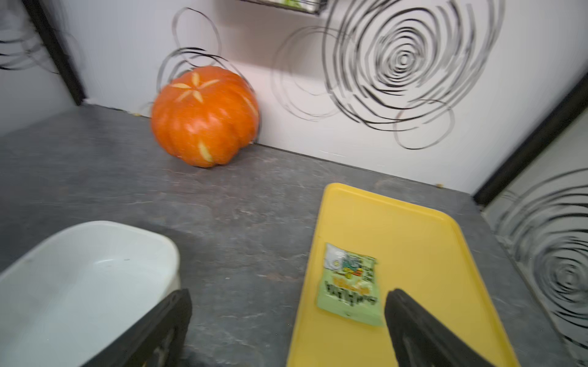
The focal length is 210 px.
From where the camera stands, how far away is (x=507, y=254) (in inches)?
15.38

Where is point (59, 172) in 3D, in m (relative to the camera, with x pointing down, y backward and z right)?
(-0.019, -0.411, -0.459)

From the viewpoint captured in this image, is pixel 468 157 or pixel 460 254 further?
pixel 468 157

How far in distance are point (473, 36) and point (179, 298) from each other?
586 millimetres

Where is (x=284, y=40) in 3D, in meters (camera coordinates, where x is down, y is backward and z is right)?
(-0.300, -0.463, -0.008)

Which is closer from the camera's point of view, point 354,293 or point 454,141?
point 354,293

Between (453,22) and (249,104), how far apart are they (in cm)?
41.7

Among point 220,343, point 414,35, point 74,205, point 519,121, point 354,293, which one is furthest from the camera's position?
point 519,121

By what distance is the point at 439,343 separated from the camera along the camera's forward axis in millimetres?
64

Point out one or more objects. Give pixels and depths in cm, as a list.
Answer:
- green printed snack packet [350, 282]: 30.7 cm

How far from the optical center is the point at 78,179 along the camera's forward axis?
1.323 feet

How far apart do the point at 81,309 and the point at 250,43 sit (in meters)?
0.531

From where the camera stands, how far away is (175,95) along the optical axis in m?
0.410

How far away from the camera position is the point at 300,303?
0.905 feet

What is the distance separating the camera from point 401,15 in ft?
1.309

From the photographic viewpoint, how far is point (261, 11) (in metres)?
0.445

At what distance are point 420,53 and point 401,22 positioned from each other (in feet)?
0.227

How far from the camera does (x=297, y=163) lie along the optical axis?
1.733 ft
